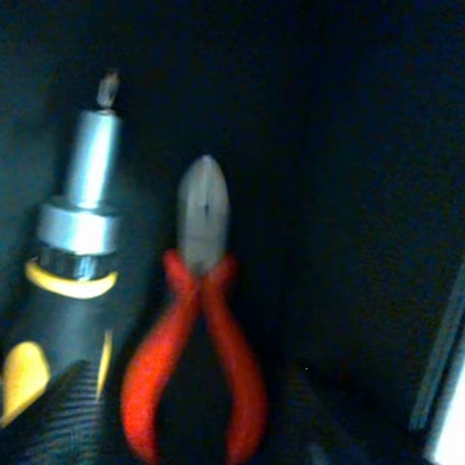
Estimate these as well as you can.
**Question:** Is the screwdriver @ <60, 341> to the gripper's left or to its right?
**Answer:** left

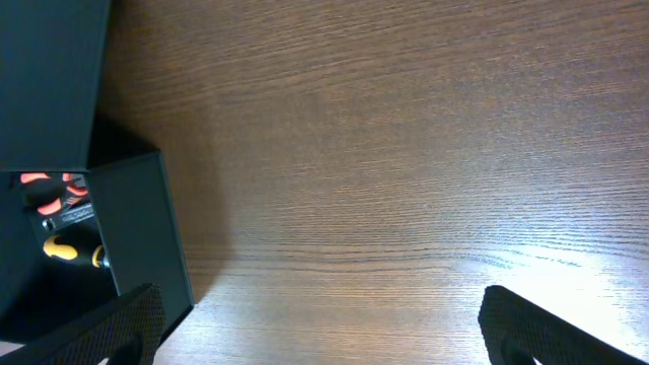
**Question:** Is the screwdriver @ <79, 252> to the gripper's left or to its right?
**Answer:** left

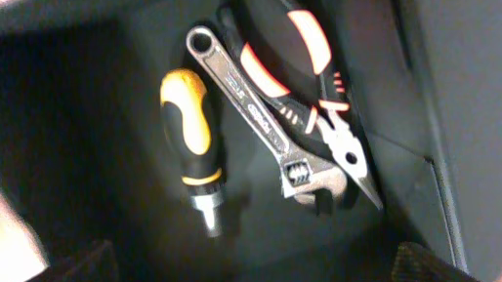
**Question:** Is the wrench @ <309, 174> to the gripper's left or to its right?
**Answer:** right

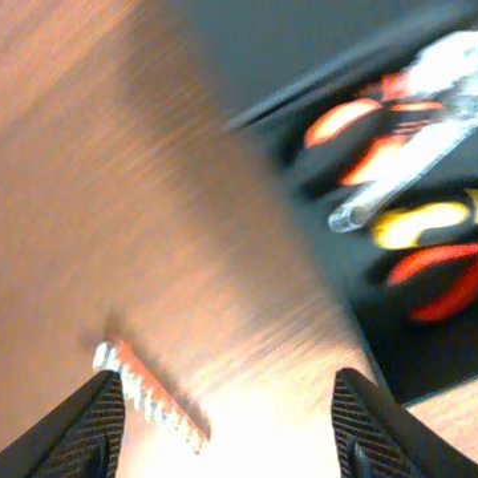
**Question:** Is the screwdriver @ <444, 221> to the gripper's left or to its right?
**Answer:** right

